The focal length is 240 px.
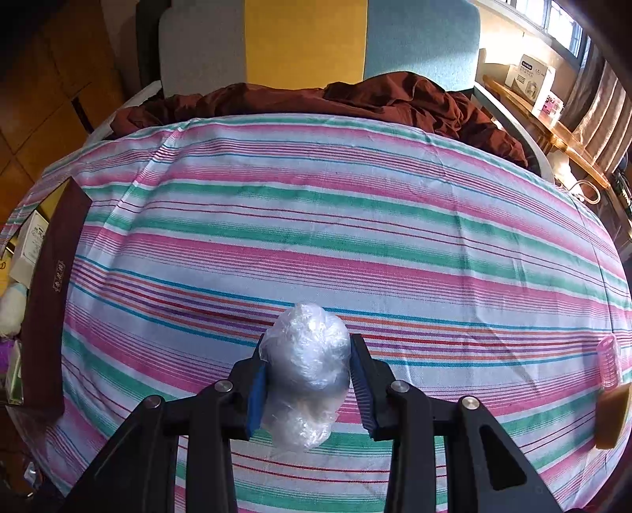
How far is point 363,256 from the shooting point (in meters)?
0.177

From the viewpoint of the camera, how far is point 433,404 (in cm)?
6.8

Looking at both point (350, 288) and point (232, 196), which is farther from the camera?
point (232, 196)

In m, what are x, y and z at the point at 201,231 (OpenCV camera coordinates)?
(-0.091, -0.037, 0.186)

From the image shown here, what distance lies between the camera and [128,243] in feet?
0.607

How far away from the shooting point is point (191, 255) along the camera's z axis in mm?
175

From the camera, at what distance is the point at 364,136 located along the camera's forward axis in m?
0.246

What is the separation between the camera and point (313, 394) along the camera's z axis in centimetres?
9.5

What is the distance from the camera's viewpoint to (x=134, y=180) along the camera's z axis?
22.4 cm

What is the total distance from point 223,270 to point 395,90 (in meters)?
0.426

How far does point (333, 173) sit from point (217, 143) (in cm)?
14.4

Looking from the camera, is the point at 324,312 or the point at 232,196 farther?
the point at 232,196

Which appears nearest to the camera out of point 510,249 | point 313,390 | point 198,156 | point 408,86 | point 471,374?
point 313,390

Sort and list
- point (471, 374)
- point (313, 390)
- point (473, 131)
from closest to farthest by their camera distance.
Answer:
point (313, 390) < point (471, 374) < point (473, 131)

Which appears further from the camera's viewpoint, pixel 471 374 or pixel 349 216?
pixel 349 216

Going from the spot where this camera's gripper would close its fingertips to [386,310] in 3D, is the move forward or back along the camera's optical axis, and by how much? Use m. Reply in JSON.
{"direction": "forward", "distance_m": 0.028}

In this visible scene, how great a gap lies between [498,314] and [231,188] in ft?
0.853

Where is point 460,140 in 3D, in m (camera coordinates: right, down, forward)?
(0.316, -0.285, 0.380)

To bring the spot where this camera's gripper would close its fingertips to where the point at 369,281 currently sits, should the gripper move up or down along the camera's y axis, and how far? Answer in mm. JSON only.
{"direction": "up", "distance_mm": 33}

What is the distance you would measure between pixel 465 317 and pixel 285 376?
139mm

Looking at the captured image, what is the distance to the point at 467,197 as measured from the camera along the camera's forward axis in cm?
20.8

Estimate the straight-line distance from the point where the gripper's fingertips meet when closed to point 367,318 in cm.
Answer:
4.5

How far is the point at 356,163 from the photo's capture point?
22.2 centimetres

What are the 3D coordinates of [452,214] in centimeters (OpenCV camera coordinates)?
(13.4, -5.8, 19.7)

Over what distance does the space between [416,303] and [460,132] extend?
459 mm

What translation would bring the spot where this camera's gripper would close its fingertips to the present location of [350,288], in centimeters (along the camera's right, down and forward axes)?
(2.6, -2.8, 3.6)

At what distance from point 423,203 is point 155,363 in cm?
25.7
